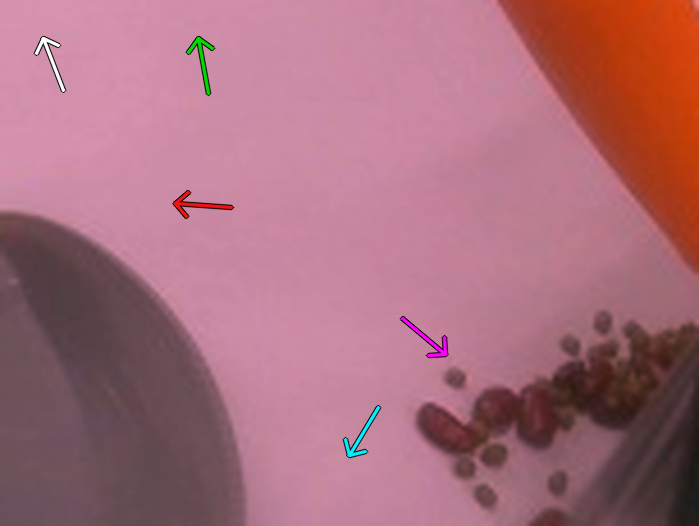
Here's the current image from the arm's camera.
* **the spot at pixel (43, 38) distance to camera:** 33.5 centimeters.
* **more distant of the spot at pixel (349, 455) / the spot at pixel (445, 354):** The spot at pixel (445, 354).
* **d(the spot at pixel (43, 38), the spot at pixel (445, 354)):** 18.0 centimeters.
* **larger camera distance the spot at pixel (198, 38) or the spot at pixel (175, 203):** The spot at pixel (198, 38).
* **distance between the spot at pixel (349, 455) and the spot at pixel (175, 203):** 9.6 centimeters.
